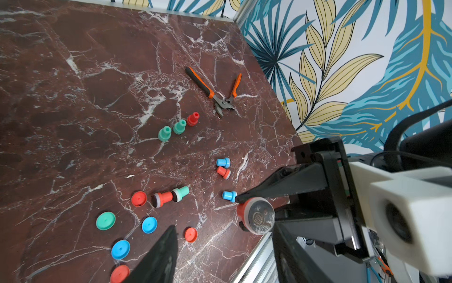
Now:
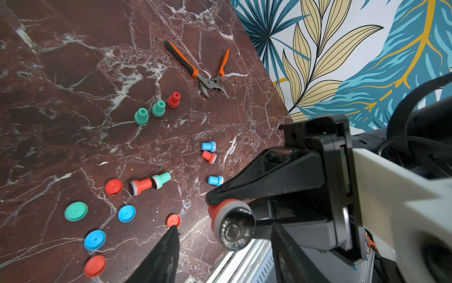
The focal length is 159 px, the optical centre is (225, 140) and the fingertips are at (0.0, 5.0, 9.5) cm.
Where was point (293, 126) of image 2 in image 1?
[302, 146]
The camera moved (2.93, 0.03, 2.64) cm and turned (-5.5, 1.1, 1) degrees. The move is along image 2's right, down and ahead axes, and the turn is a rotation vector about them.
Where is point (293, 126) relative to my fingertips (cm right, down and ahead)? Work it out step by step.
Match in image 1: (302, 146)
Lens distortion: small
With the camera's turn undone = (302, 146) rotated by (5.5, -1.1, -1) degrees = (298, 129)
Shift in x = 298 - 293 = 5 px, too small to triangulate
Depth by eye: about 14.8 cm
Right of the camera = (x - centre x) * depth / focal length = (293 - 225) * 14.8 / 159 = 6.3 cm
Down from the camera = (y - centre y) * depth / focal length = (126 - 140) * 14.8 / 159 = -1.3 cm
Offset = (right, down, depth) - fingertips = (6.3, -1.3, 14.8) - (0.0, 5.0, 9.5) = (6.3, -6.3, 5.3) cm
Between the fingers? no
